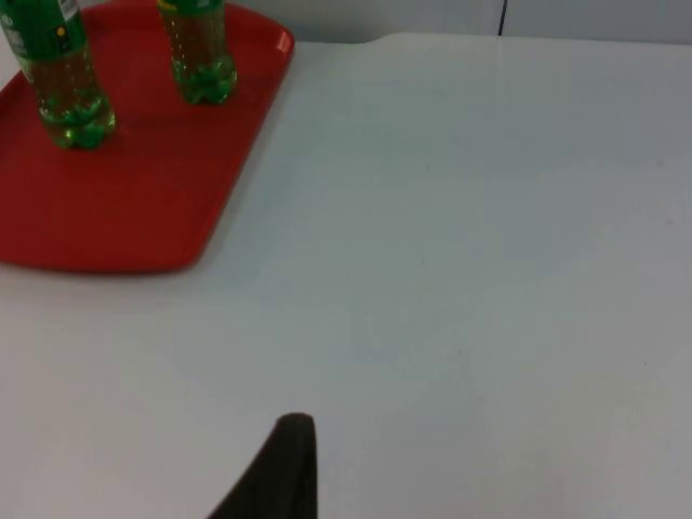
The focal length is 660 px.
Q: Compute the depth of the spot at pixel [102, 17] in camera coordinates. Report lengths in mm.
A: 729 mm
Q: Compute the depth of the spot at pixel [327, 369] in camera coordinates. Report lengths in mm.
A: 455 mm
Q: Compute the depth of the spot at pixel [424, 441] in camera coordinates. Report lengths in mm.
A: 419 mm
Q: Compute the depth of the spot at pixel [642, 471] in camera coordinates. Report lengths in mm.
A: 405 mm
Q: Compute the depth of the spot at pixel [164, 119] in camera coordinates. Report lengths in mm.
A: 634 mm
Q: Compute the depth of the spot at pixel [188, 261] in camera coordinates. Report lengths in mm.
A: 510 mm
